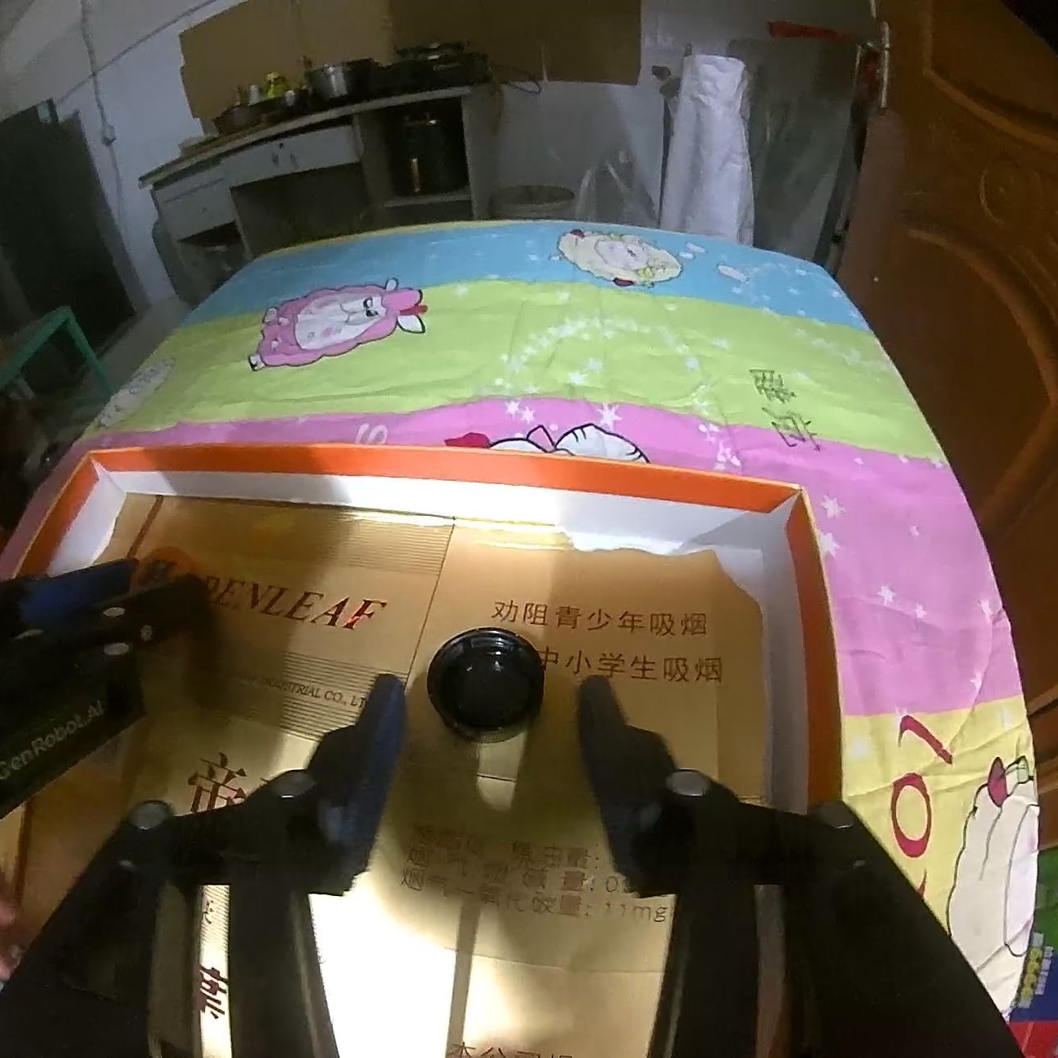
Q1. Width of the black bottle cap please. (Unit: cm) Reply in plain English.
A1. Width-wise, the black bottle cap comes in at 3.1cm.

Q2. So how far away from us is the table cloth in this picture, in cm? Reply in plain English.
A2. Relative to the camera, the table cloth sits at a depth of 23.9cm.

Q3. What's the distance to the black bottle cap from the camera position, in cm? Reply in plain English.
A3. From where the picture was taken, the black bottle cap is about 12.9cm away.

